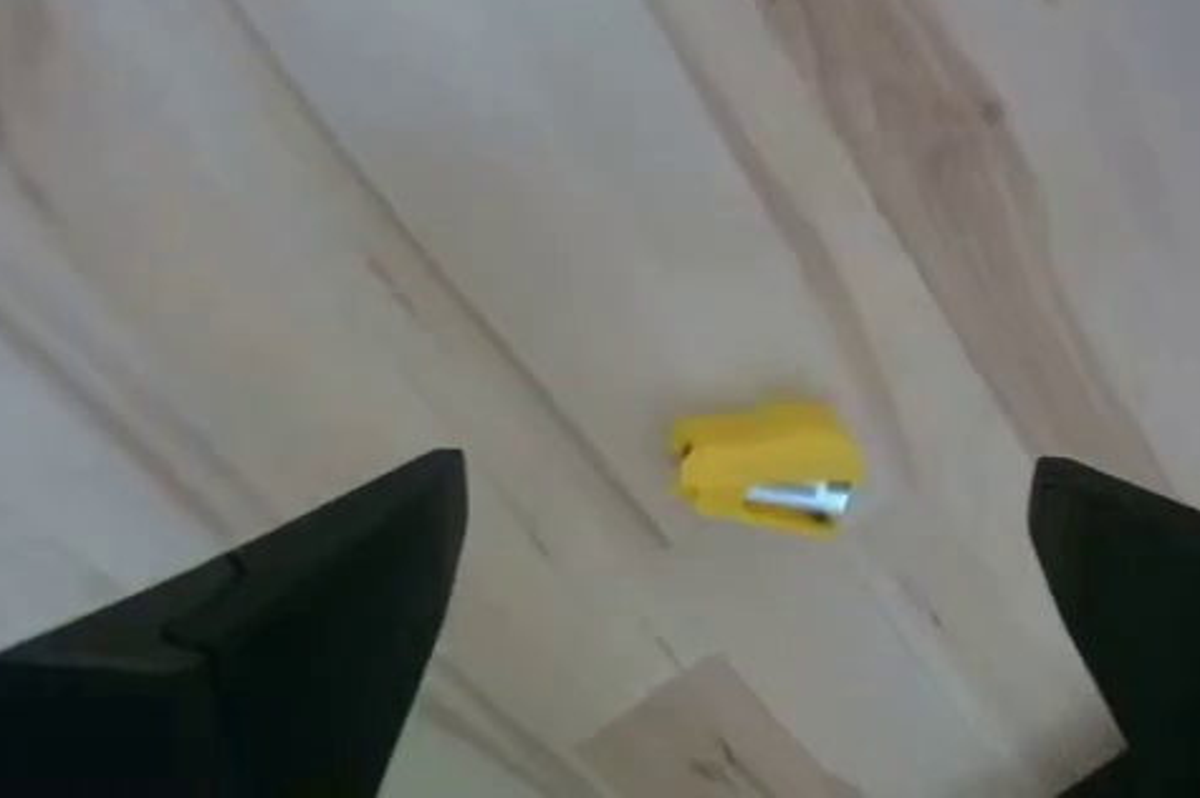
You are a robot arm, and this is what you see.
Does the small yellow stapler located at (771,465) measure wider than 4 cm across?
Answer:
no
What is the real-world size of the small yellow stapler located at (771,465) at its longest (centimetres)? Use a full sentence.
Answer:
The length of the small yellow stapler located at (771,465) is about 3.8 cm.
